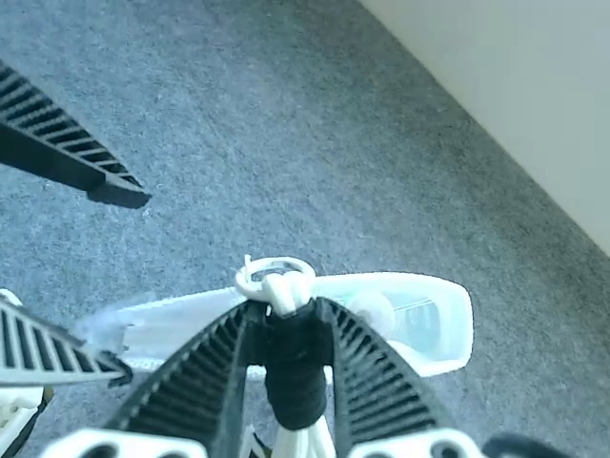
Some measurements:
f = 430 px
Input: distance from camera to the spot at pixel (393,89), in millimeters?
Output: 509
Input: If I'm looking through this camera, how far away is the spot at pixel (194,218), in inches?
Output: 14.7
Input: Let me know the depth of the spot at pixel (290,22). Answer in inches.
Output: 20.1
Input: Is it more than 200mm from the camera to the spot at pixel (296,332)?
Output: no
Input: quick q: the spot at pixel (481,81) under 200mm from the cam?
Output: no
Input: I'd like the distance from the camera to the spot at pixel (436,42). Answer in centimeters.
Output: 53.4
